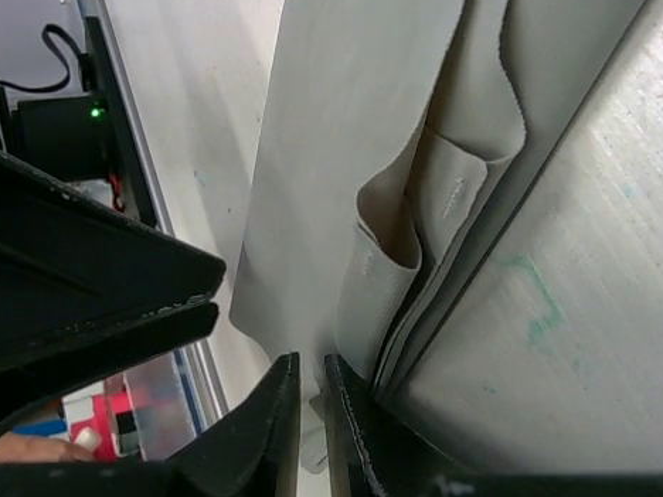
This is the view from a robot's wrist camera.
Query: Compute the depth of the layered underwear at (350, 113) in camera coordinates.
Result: 12.4cm
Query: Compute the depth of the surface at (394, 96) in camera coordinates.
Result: 10.8cm
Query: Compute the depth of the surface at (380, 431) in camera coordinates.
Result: 9.2cm
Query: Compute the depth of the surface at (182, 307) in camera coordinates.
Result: 16.8cm
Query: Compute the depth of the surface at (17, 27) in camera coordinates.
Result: 63.7cm
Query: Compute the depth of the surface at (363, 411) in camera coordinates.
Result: 11.2cm
